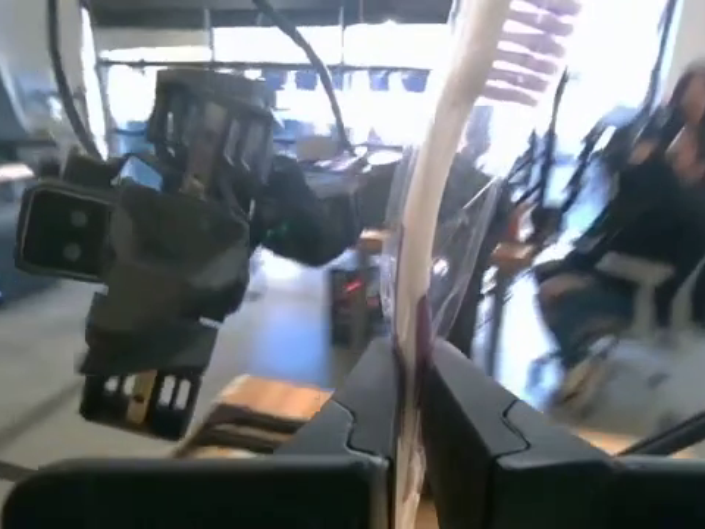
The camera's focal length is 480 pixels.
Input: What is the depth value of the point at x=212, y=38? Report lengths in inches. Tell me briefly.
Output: From the viewpoint of this photo, the point at x=212, y=38 is 179 inches away.
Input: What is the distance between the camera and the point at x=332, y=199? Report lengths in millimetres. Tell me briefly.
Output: From the lens, the point at x=332, y=199 is about 350 millimetres away.
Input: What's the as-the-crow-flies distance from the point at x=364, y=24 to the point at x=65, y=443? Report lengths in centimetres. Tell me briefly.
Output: The point at x=65, y=443 lies at a distance from the point at x=364, y=24 of about 373 centimetres.
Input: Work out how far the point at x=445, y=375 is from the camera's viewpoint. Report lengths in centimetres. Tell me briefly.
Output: Seen from the camera, the point at x=445, y=375 lies at a depth of 8 centimetres.
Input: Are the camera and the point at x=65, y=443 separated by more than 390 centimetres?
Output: no
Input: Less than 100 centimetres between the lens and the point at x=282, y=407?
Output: yes
